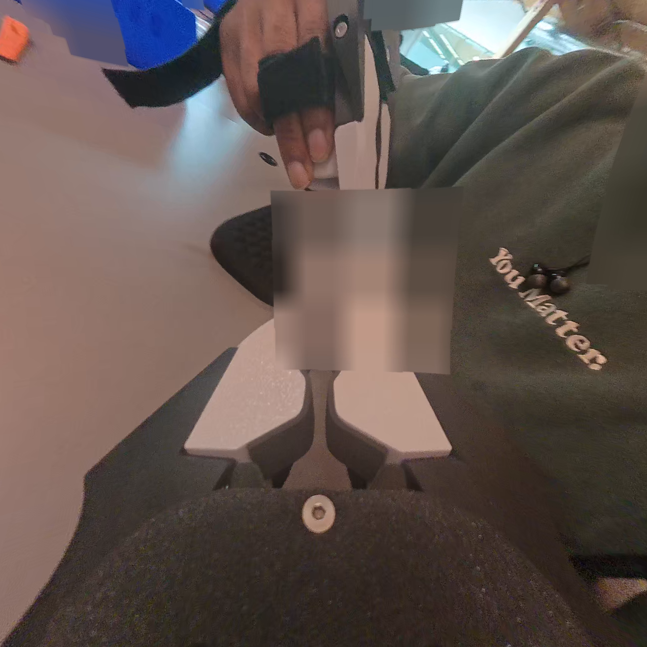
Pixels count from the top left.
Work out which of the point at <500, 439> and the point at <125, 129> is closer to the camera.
point at <500, 439>
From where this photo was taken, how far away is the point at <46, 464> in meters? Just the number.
0.141
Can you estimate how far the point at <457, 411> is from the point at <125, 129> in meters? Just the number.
0.436
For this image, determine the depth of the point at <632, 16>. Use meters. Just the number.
3.362
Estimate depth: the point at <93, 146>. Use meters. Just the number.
0.278
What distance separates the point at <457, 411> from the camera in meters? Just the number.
0.074
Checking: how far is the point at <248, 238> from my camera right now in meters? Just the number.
0.302
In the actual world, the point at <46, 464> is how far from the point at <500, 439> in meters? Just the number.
0.202
